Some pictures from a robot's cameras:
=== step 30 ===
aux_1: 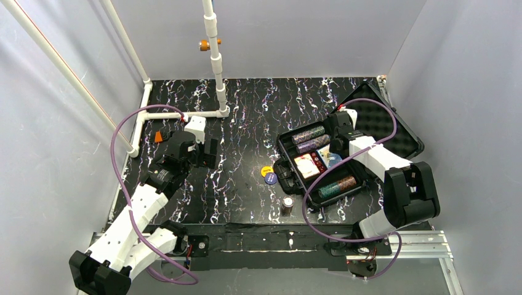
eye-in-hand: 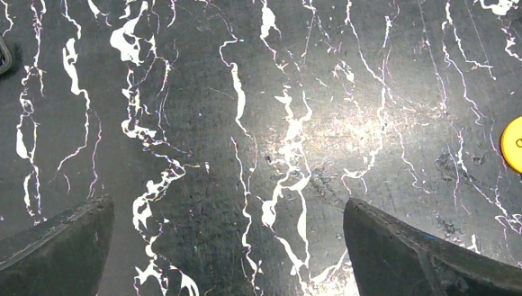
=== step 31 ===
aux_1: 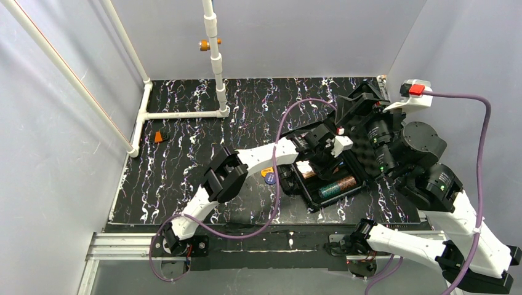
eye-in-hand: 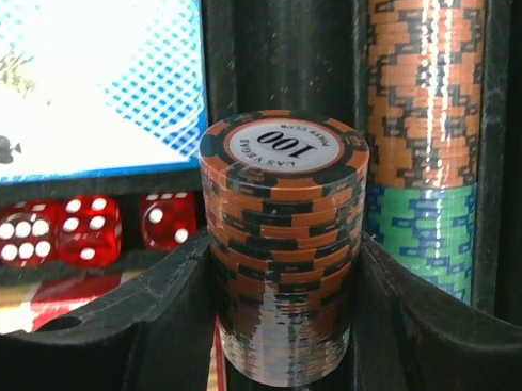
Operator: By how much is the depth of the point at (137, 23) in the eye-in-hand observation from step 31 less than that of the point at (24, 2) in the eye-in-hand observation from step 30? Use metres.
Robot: 0.209 m
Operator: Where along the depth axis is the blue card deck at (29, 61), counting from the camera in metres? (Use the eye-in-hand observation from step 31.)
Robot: About 0.133 m
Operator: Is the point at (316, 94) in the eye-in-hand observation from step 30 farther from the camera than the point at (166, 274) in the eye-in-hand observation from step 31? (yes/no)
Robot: Yes
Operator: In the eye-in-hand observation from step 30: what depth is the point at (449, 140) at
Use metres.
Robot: About 0.320 m
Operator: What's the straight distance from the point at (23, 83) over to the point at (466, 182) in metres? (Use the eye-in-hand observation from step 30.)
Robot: About 0.386 m
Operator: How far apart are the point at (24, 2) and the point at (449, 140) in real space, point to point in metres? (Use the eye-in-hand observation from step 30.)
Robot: About 0.392 m
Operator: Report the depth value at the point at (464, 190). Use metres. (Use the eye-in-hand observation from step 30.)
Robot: About 0.315 m
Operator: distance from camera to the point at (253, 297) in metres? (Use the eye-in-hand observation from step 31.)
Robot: About 0.111 m
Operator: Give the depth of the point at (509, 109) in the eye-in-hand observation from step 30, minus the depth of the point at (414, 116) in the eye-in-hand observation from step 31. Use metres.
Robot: 0.177 m
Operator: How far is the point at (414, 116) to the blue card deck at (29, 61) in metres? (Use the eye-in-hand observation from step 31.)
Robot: About 0.116 m
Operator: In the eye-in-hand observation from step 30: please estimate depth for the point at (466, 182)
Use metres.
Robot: About 0.316 m
